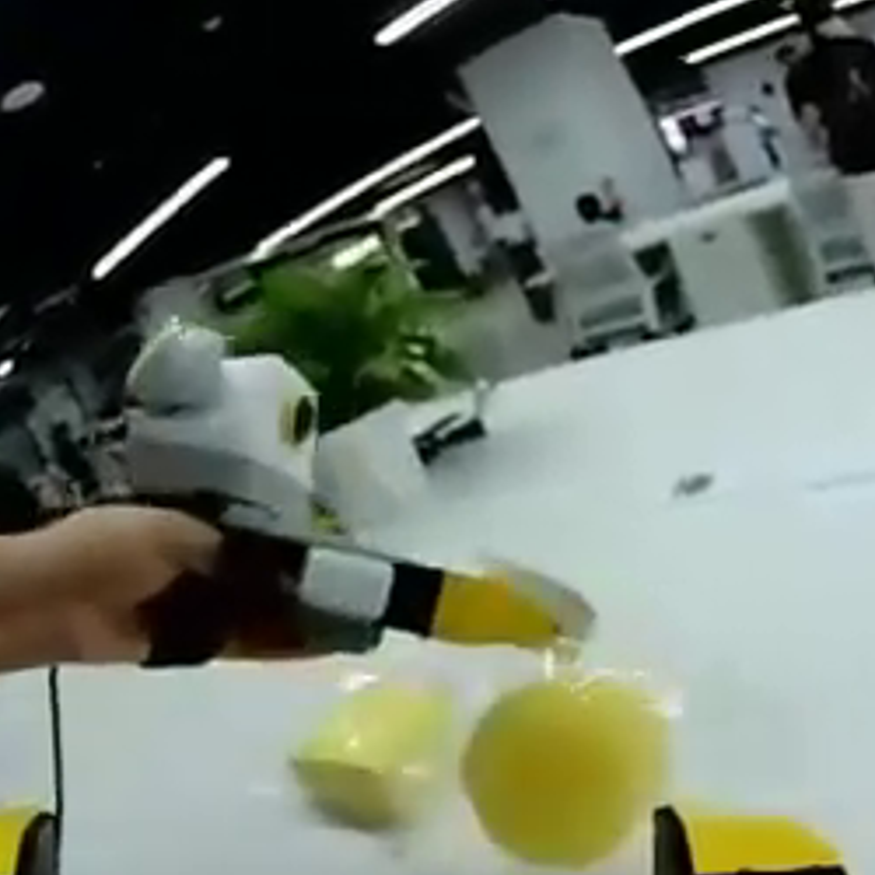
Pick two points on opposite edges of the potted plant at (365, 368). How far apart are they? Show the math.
Physical size ≈ 29.8 cm
Edges: (306, 266), (422, 466)
Size in the image = √((422 − 306)² + (466 − 266)²) = 231 px
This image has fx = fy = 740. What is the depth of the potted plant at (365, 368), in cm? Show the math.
Depth = focal length × physical size ÷ size in the image = 740 × 29.8 ÷ 231 = 95.5 cm
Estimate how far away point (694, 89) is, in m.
4.731
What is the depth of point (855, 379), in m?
0.629
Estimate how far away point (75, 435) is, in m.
5.282
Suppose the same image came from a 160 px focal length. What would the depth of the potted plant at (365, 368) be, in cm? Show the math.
Depth = focal length × physical size ÷ size in the image = 160 × 29.8 ÷ 231 = 20.6 cm
